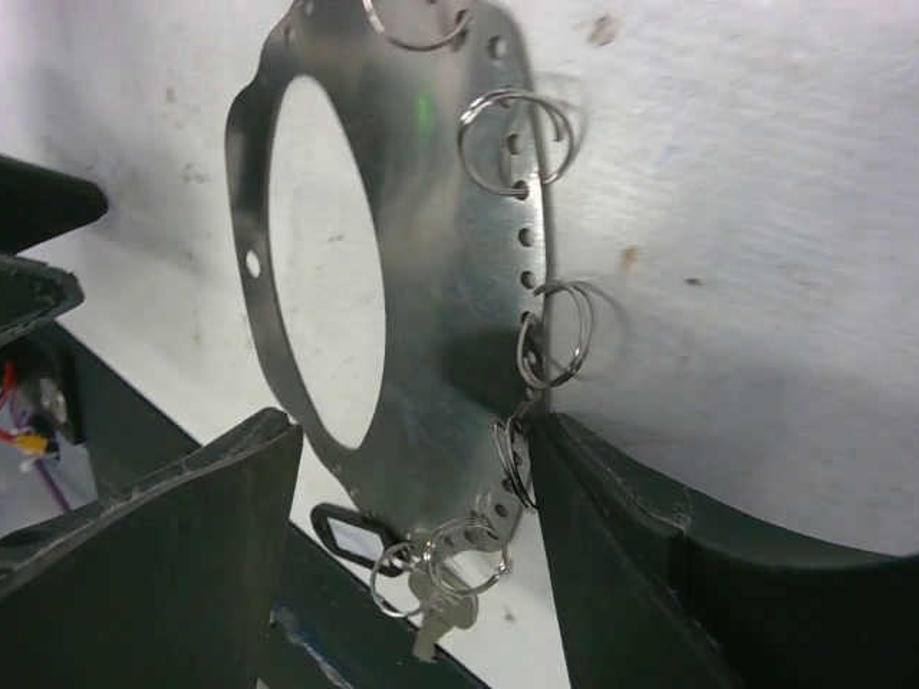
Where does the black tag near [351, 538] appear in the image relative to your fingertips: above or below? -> Below
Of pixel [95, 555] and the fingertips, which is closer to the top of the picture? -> The fingertips
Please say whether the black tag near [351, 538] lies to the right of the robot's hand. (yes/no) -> No
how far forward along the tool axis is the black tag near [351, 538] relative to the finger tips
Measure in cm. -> 0.9 centimetres
